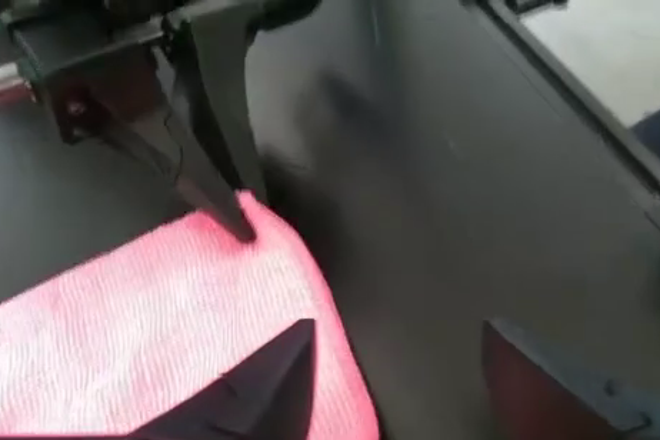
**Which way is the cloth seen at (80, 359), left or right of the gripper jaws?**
left

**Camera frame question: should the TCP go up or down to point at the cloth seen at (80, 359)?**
down

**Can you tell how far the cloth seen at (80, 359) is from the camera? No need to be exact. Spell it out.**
one hundred sixty-four millimetres

